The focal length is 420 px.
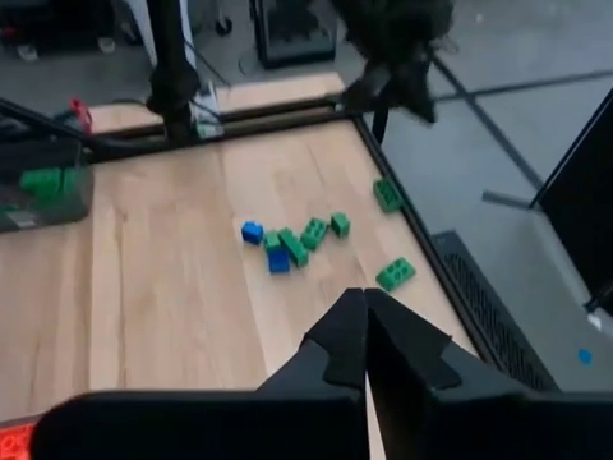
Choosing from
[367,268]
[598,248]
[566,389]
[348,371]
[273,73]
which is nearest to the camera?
[348,371]

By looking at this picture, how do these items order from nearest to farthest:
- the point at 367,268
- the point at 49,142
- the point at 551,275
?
the point at 367,268, the point at 49,142, the point at 551,275

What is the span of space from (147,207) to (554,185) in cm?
169.6

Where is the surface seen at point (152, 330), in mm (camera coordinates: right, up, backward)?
(-225, -148, -622)

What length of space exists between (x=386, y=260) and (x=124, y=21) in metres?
2.705

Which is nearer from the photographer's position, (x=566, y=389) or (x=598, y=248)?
(x=566, y=389)

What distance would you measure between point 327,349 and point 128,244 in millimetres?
714

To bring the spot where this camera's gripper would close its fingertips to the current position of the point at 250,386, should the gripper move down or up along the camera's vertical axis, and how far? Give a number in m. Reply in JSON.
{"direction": "down", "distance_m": 0.195}

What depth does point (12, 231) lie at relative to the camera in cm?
73.5

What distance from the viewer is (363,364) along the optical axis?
66 millimetres

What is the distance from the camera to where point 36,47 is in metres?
2.581

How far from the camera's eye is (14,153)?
0.775m

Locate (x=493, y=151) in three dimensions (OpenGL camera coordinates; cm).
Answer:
(99.7, 41.7, -215.4)

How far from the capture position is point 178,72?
73.2 cm

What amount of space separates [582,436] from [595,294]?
6.192 ft

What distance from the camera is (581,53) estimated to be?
279.9 centimetres

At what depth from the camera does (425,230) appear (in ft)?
2.357

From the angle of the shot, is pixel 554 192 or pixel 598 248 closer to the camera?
pixel 598 248

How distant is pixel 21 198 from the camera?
0.770 m

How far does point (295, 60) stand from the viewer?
265.2 centimetres

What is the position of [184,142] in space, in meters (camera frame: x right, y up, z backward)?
(-0.246, 0.178, -0.861)

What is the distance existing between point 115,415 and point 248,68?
108.42 inches

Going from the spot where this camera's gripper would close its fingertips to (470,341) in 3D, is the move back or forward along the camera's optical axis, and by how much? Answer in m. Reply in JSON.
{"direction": "forward", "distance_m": 0.495}

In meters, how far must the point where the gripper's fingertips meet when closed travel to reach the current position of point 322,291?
0.556

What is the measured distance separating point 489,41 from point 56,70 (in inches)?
111.65

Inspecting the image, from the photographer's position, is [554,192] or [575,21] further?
[575,21]

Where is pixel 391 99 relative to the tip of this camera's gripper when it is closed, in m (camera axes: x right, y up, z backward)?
(0.085, 0.176, -0.384)
